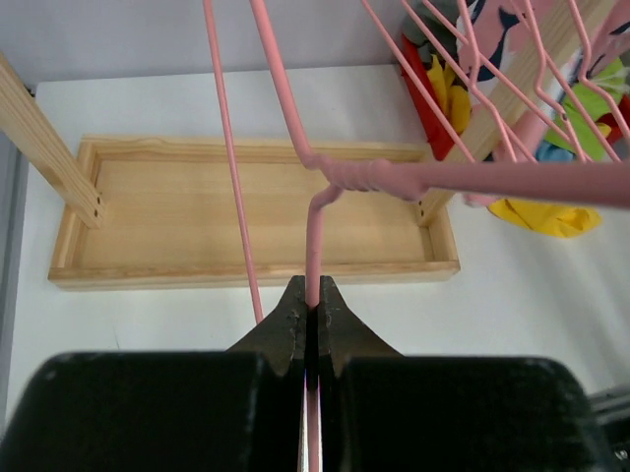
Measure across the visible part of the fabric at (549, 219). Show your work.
True size ≈ 19.6 cm
Opposite edges: (492, 212), (597, 225)
Apparent size = √((597 − 492)² + (225 − 212)²) = 106 px
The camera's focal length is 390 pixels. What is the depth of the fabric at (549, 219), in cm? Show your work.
Depth = focal length × true size / apparent size = 390 × 19.6 / 106 = 72.1 cm
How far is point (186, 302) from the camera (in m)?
0.553
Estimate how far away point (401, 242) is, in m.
0.636
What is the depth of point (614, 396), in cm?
57.7
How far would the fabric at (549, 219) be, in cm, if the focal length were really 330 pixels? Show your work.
Depth = focal length × true size / apparent size = 330 × 19.6 / 106 = 61.0 cm
